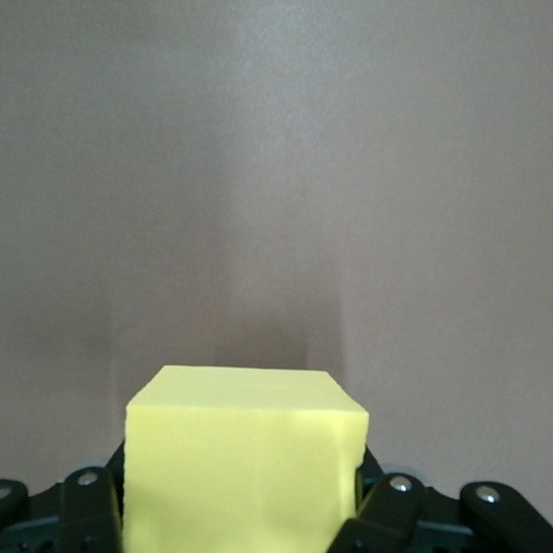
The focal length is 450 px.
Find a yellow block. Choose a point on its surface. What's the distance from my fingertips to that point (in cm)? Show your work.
Where the fingertips would meet: pixel (247, 455), depth ≈ 16.4 cm
Yellow block: pixel (242, 457), depth ≈ 10.9 cm
Forward = object depth - fingertip depth = 10.9 - 16.4 = -5.5 cm
Right of the fingertips ≈ 0.2 cm
Down from the fingertips ≈ -2.1 cm
Straight-line distance = sqrt(forward^2 + right^2 + down^2) = sqrt((-5.5)^2 + 0.2^2 + (-2.1)^2) = 5.9 cm
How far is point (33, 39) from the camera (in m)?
0.188
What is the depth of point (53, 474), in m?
0.177
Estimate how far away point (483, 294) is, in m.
0.203
